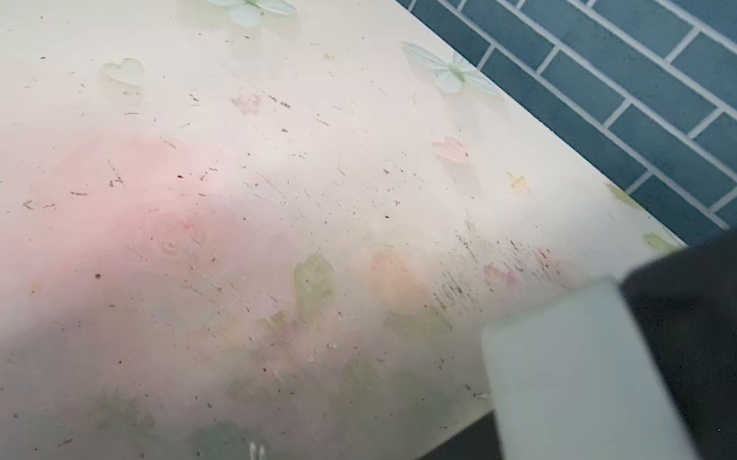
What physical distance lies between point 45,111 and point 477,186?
35.7cm

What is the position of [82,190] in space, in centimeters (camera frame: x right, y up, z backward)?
(-18.2, 2.3, -29.7)

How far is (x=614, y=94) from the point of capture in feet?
2.018

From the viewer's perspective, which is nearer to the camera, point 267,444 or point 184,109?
point 267,444

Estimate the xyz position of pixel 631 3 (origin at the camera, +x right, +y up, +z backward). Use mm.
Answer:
(250, 211, -575)

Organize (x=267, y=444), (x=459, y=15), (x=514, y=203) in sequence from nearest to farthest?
(x=267, y=444)
(x=514, y=203)
(x=459, y=15)

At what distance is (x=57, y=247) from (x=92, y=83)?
14.6cm

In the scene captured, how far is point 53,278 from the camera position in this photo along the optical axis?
257 mm

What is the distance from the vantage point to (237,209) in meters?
0.345

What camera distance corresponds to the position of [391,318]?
35.0cm

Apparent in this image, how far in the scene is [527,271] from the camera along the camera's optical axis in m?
0.440

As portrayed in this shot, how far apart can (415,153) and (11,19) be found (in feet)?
1.162

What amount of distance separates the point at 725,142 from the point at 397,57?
0.315 metres

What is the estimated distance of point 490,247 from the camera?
0.438 meters

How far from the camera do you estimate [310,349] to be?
1.011 feet

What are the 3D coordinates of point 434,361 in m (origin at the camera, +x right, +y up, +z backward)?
(0.037, -0.077, -0.345)

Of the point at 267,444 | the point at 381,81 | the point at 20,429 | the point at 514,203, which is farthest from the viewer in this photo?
the point at 381,81

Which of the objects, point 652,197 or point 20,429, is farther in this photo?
point 652,197

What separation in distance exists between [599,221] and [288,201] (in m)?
0.304

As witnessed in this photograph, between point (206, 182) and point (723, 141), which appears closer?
point (206, 182)

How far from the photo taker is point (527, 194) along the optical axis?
507 mm

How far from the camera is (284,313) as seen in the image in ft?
1.031

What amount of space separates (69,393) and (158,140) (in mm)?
180
